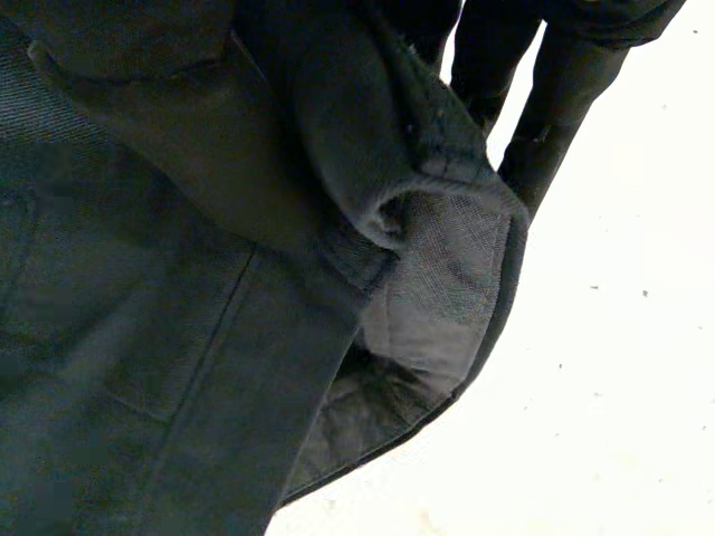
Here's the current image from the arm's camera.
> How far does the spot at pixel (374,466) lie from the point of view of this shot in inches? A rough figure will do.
26 inches
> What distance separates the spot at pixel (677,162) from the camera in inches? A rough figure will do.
24 inches
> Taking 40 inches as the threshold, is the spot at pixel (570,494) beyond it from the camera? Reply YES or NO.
NO
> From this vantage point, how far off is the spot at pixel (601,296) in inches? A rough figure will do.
24 inches
